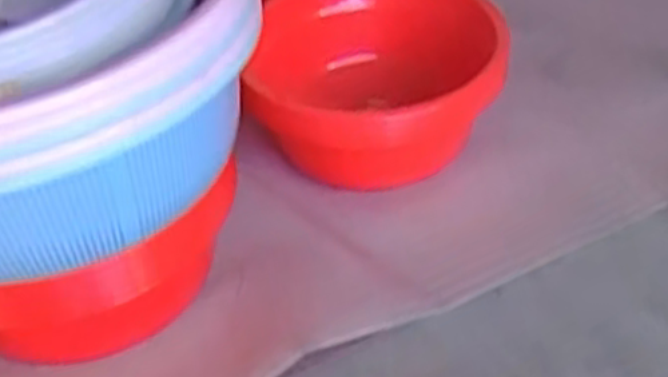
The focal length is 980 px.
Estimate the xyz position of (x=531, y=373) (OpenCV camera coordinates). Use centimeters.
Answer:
(17.7, 16.6, 87.7)

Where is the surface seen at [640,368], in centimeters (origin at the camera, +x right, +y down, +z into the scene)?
(27.4, 16.1, 87.3)

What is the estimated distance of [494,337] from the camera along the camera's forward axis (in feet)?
2.988

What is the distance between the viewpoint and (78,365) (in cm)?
91.3

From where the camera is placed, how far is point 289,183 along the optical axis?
0.947 metres

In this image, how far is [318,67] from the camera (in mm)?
1154

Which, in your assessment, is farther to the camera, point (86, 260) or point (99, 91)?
point (86, 260)

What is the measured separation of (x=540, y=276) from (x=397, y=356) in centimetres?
17.0

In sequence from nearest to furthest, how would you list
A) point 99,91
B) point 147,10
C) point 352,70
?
point 99,91
point 147,10
point 352,70

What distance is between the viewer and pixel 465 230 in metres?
0.992

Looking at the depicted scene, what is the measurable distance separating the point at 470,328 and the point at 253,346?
0.675 feet

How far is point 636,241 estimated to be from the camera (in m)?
0.980

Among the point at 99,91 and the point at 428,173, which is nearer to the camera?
the point at 99,91

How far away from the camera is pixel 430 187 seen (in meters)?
1.018

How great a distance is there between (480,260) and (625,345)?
165 millimetres

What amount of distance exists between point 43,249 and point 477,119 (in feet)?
1.572

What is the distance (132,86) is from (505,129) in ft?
1.575

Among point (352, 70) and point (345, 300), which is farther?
point (352, 70)

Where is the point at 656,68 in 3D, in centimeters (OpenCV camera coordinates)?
(36.0, -13.3, 109.7)

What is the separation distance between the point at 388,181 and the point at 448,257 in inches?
4.05

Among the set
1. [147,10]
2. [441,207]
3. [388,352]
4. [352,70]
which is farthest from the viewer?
[352,70]

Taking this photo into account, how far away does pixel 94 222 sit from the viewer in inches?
28.40

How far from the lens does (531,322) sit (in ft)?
3.004
